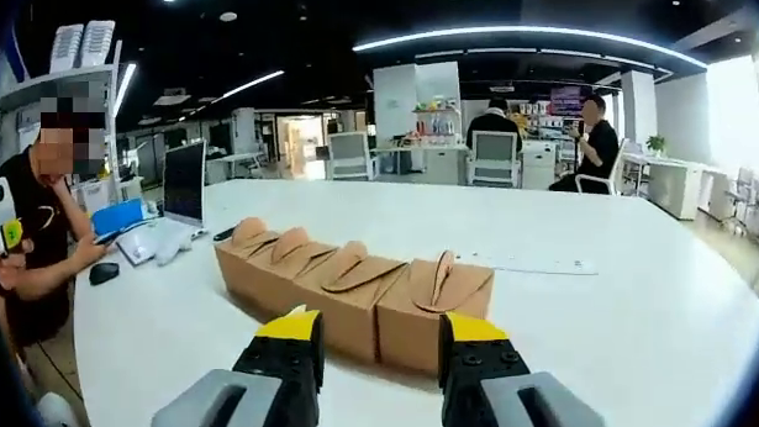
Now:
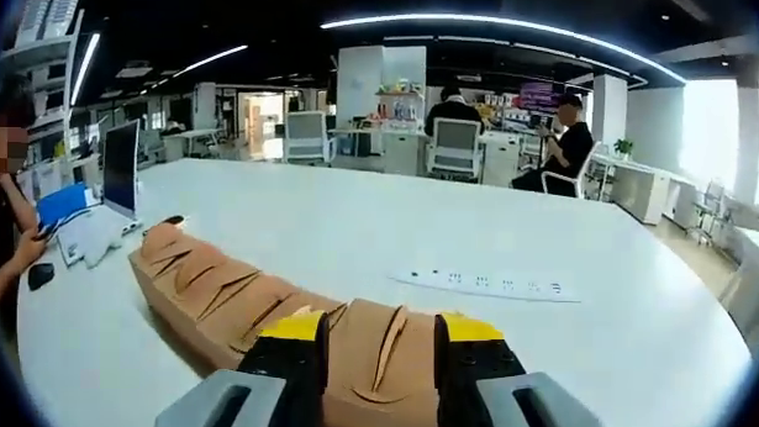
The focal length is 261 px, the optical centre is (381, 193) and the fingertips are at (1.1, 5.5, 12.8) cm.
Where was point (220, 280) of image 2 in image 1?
[309, 254]
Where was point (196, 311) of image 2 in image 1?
[291, 274]
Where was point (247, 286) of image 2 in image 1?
[331, 257]
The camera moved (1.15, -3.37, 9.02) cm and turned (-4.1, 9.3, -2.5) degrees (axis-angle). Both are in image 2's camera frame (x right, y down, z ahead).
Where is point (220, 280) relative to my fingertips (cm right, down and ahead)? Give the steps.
Same point in image 1: (309, 254)
Lens distortion: too large to triangulate
Estimated depth ~ 20.4 cm
Right of the camera ~ -15.4 cm
Down from the camera ~ 8.4 cm
From the fingertips = (right, down, depth) - fingertips = (-15.4, 8.4, 20.4) - (1.1, 5.5, 12.8) = (-16.5, 2.9, 7.6) cm
Between the fingers? no
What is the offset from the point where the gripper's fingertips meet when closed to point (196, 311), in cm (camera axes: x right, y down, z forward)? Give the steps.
Same point in image 1: (291, 274)
Lens distortion: too large to triangulate
Estimated depth ~ 16.2 cm
Right of the camera ~ -15.6 cm
Down from the camera ~ 10.0 cm
From the fingertips = (right, down, depth) - fingertips = (-15.6, 10.0, 16.2) - (1.1, 5.5, 12.8) = (-16.7, 4.5, 3.4) cm
Between the fingers? no
